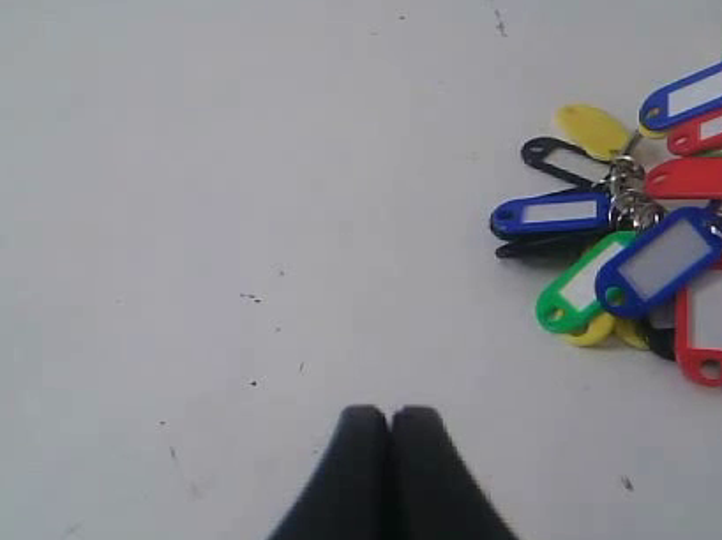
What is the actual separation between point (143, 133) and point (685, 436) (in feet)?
0.872

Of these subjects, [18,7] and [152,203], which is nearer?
[152,203]

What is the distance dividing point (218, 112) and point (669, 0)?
0.246 m

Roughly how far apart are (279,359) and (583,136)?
168 millimetres

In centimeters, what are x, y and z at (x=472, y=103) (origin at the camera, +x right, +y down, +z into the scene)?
(5.2, -7.8, 40.2)

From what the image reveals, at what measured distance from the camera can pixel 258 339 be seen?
303 mm

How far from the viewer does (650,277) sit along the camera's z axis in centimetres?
28.4

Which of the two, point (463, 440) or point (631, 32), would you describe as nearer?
point (463, 440)

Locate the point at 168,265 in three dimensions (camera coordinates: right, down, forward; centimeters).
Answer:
(-7.3, -0.2, 33.4)

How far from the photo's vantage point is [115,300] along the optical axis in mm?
321

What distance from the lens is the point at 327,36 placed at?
1.496 feet

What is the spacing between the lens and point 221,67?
439 mm

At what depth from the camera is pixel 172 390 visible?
0.289 meters

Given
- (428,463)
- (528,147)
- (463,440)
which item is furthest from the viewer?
(528,147)

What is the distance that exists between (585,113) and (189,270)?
0.185 metres

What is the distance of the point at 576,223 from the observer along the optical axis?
1.026ft

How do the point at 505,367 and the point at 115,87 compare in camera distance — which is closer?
the point at 505,367

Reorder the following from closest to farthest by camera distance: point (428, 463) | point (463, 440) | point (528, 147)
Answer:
1. point (428, 463)
2. point (463, 440)
3. point (528, 147)

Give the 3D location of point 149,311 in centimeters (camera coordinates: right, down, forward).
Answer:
(-7.6, 1.5, 31.6)

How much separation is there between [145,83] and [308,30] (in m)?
0.091

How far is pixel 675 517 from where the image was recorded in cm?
24.7

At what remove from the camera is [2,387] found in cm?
29.5

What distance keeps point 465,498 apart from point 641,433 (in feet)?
0.634
